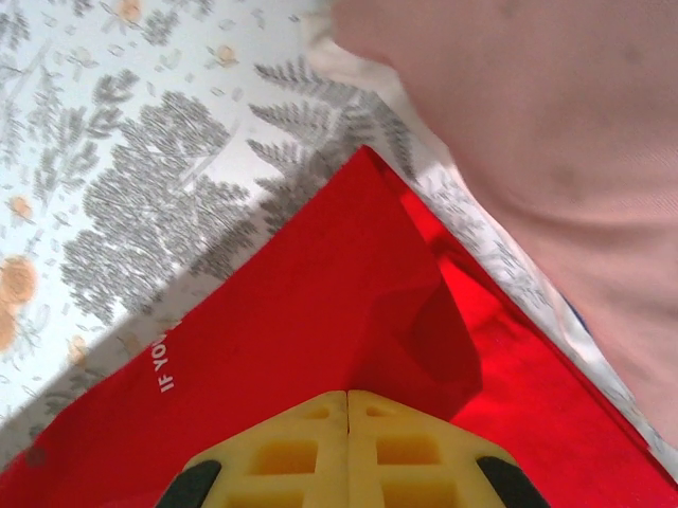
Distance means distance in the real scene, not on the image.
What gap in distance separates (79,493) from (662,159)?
291 millimetres

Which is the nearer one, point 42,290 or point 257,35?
point 257,35

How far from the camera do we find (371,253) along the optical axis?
17.2cm

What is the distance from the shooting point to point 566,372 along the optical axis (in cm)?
18.6

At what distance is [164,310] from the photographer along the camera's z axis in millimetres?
248

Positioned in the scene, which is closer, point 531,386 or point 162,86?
point 531,386

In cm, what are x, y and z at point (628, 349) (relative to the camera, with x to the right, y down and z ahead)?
(8.2, 2.8, 11.8)

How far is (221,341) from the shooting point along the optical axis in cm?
19.4

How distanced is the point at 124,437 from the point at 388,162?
191 mm

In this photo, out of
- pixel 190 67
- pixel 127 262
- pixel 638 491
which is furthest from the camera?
pixel 127 262

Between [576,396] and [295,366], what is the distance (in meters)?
0.13

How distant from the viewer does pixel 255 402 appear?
179 mm

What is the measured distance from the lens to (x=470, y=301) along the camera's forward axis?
19.4cm

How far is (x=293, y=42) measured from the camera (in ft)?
0.67

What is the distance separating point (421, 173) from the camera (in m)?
0.20

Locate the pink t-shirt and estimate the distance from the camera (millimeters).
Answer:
[551,139], 113 millimeters

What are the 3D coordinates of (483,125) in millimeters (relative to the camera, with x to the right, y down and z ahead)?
(40, -36, 117)

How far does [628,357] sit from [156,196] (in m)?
0.23
